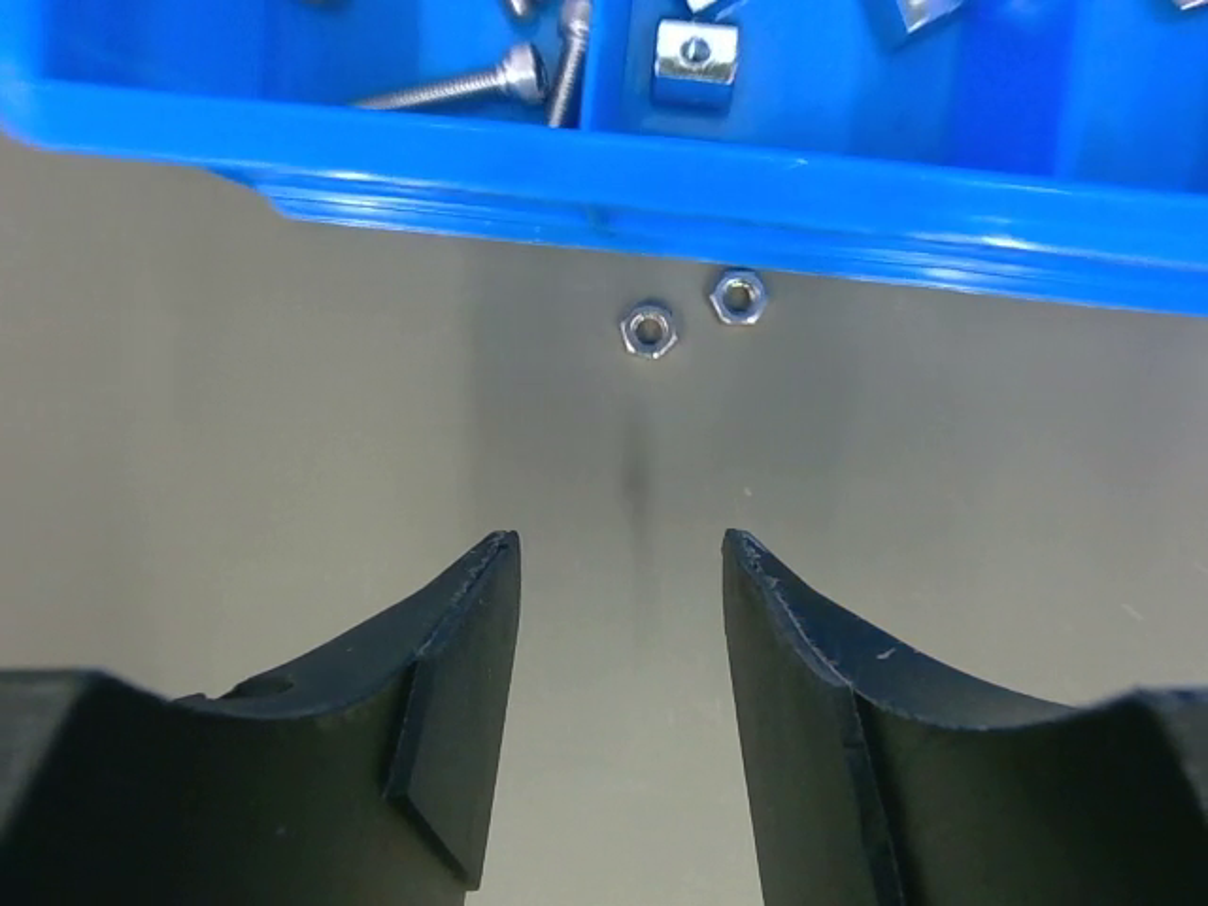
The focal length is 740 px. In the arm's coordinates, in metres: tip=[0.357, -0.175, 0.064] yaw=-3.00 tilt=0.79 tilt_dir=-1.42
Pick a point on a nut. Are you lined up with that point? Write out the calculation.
Nut: at (740, 293)
Going straight down, the gripper lands at: (623, 511)
Gap right in the picture ≈ 0.030 m
Gap up in the picture ≈ 0.056 m
Picture right, in the arm's axes = (cos(yaw), sin(yaw)) = (cos(-3.00), sin(-3.00)) = (-0.990, -0.141)
Picture up, in the arm's axes = (-sin(yaw), cos(yaw)) = (0.141, -0.990)
Move = gap right * picture right + gap up * picture up = 0.030 * (-0.990, -0.141) + 0.056 * (0.141, -0.990) = (-0.022, -0.060) m
New position = tip + move = (0.357, -0.175) + (-0.022, -0.060) = (0.335, -0.235) m
Length of the move = sqrt((-0.022)^2 + (-0.060)^2) = 0.064 m
Lined up (within 0.02 m)? 0.064 >= 0.02, so no
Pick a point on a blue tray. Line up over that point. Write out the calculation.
Blue tray: at (1016, 150)
Going straight down, the gripper lands at: (623, 511)
Gap right in the picture ≈ 0.096 m
Gap up in the picture ≈ 0.089 m
Picture right, in the arm's axes = (cos(yaw), sin(yaw)) = (cos(-3.00), sin(-3.00)) = (-0.990, -0.141)
Picture up, in the arm's axes = (-sin(yaw), cos(yaw)) = (0.141, -0.990)
Move = gap right * picture right + gap up * picture up = 0.096 * (-0.990, -0.141) + 0.089 * (0.141, -0.990) = (-0.082, -0.102) m
New position = tip + move = (0.357, -0.175) + (-0.082, -0.102) = (0.275, -0.277) m
Length of the move = sqrt((-0.082)^2 + (-0.102)^2) = 0.131 m
Lined up to begin with (within 0.02 m)? 0.131 >= 0.02, so no
